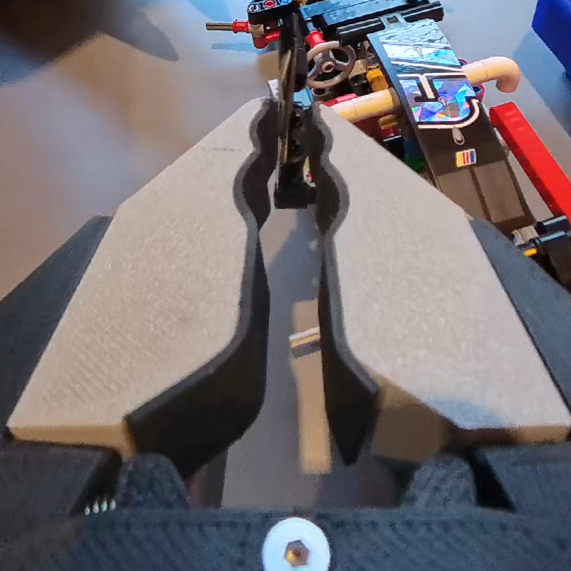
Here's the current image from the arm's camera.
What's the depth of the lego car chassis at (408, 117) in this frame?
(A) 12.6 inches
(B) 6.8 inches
(B)
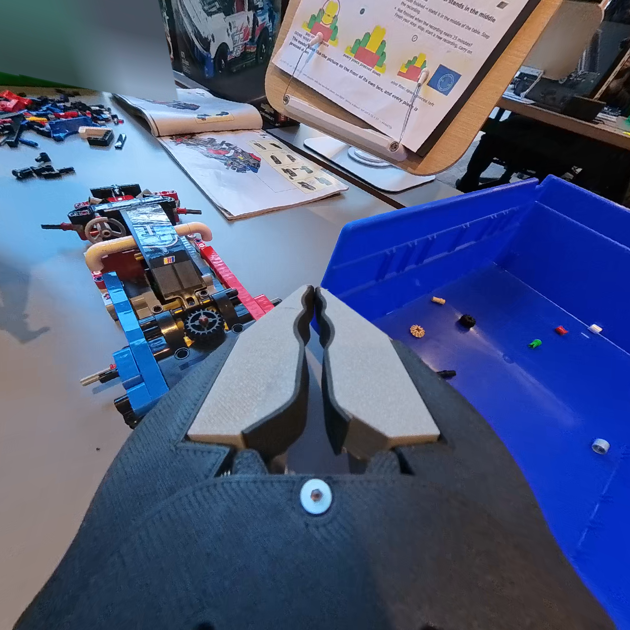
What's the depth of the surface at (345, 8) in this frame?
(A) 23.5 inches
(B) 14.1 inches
(B)
